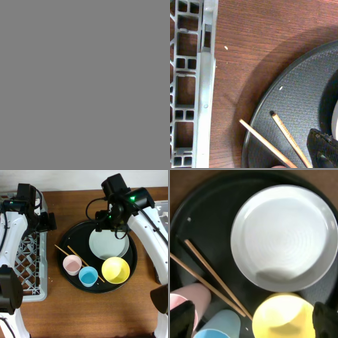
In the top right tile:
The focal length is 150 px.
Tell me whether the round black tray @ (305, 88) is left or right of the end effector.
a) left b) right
b)
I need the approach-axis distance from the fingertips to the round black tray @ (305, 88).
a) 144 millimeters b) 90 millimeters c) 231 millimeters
a)
